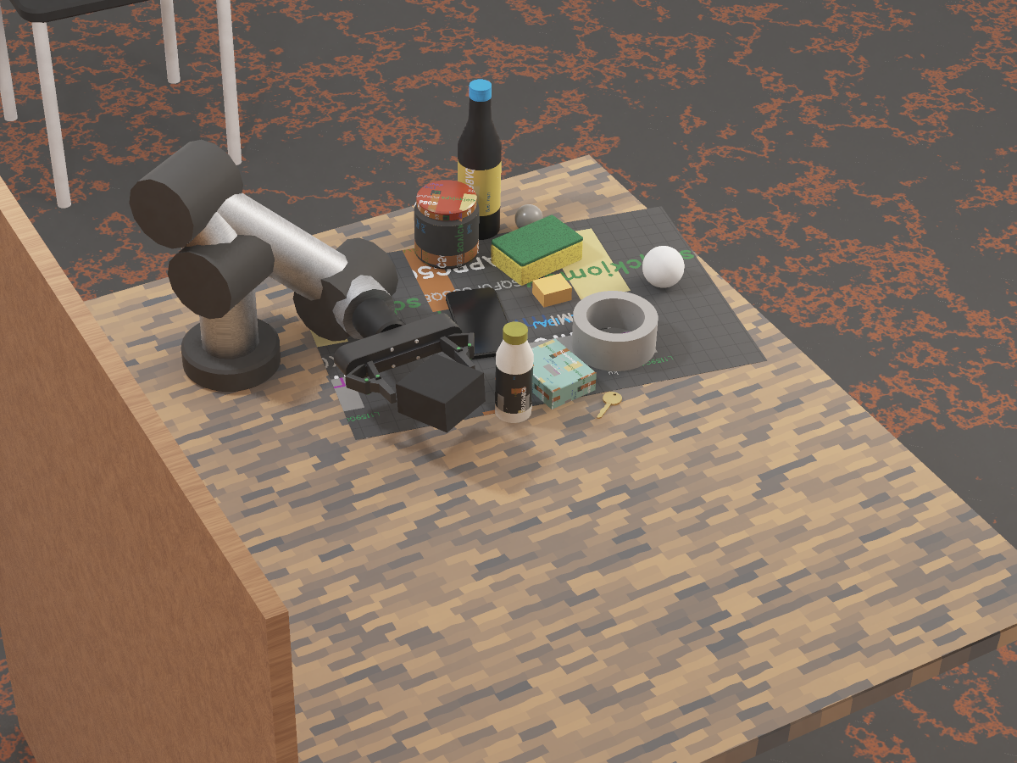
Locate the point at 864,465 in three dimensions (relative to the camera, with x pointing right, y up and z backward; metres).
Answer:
(0.435, -0.103, -2.475)

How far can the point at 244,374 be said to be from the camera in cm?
254.4

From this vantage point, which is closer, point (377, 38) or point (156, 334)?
point (156, 334)

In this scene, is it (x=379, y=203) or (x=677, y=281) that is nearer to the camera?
(x=677, y=281)

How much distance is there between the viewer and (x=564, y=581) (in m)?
2.31

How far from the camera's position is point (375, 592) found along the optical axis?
90.07 inches

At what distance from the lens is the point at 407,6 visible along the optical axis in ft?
16.16

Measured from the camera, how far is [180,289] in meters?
2.50

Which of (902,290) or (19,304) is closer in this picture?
(19,304)

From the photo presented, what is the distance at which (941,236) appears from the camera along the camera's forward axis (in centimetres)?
420.2

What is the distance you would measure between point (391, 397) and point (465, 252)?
40.5 cm

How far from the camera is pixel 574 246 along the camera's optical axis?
2.77 metres

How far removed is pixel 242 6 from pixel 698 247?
1429mm

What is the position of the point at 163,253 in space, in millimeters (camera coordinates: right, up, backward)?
(-696, 259, -4097)

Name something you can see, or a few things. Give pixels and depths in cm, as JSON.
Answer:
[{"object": "ball", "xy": [527, 215], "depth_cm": 282.2}]

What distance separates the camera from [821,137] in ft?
14.74

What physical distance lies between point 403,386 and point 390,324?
5.25 inches

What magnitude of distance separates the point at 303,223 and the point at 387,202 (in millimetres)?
189
